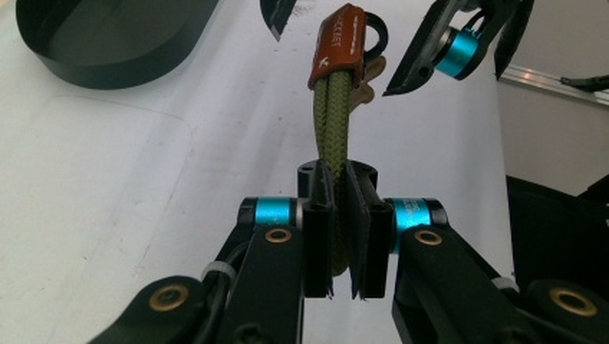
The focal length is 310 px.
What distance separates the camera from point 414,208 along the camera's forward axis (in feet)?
0.259

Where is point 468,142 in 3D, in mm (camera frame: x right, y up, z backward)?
(147, 26, -278)

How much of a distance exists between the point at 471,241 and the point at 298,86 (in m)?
0.198

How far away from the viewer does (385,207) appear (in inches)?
2.97

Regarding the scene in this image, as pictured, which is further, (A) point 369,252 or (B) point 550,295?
(A) point 369,252

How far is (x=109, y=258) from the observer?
217 mm

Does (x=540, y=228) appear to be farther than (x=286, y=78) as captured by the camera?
Yes

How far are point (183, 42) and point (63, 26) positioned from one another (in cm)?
13.0

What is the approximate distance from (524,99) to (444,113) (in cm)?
94.2

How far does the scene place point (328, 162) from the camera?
0.305ft

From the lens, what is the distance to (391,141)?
27.3 cm

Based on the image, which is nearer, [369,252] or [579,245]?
[369,252]

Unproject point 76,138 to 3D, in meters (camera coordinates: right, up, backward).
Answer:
(-0.189, 0.028, -0.257)

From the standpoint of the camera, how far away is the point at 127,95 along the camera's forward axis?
0.910 ft

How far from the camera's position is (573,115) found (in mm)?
986

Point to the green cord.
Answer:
[331,135]

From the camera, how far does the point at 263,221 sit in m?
0.078

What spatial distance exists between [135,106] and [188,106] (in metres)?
0.046
